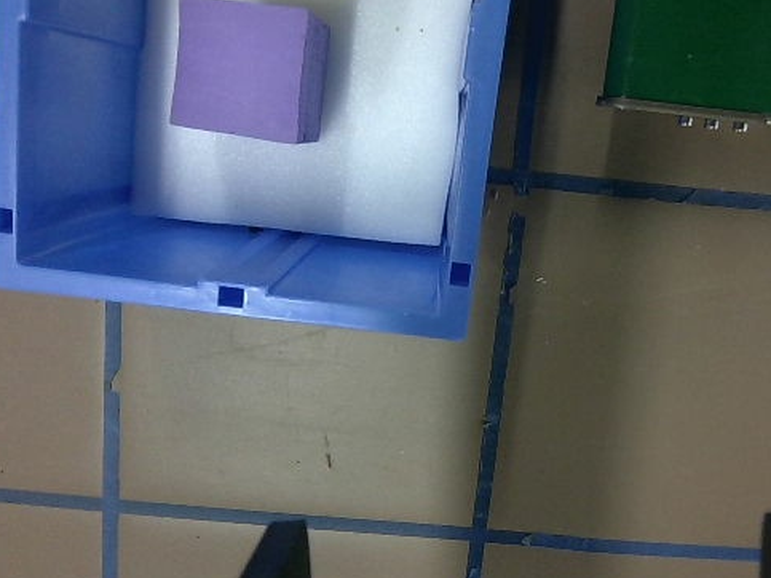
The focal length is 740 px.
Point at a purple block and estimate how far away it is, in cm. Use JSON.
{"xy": [249, 59], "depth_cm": 33.5}
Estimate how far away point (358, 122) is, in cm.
40.3
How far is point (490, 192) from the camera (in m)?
0.446
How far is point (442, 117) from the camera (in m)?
0.404
